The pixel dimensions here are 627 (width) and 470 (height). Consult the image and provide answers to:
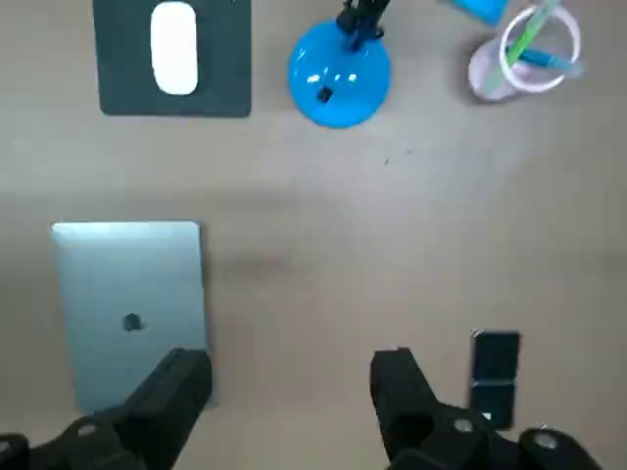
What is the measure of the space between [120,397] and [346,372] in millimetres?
350

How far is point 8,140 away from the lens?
522 millimetres

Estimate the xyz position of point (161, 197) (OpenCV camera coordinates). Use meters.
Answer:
(-0.221, -0.060, 0.538)

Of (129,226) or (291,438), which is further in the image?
(291,438)

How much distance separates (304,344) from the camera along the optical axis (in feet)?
1.896

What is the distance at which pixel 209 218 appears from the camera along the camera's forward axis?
1.786 feet

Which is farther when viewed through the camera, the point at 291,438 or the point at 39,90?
the point at 291,438

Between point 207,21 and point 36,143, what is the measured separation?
0.956ft

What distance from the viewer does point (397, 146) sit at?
530 millimetres

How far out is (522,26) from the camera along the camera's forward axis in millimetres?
455

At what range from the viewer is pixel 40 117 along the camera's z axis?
517 mm

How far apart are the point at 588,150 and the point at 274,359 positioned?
0.549 metres

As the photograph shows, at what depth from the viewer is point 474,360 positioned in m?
0.581

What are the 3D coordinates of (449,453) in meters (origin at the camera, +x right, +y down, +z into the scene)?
(0.029, 0.047, 0.081)

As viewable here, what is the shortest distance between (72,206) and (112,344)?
21.1 cm

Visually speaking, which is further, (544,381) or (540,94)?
(544,381)

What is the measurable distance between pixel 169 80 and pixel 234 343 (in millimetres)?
382

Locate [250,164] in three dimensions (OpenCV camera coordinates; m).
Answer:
(-0.093, -0.105, 0.532)

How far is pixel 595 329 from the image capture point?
579mm

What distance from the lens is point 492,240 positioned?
55.4 cm

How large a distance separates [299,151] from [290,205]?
76 millimetres
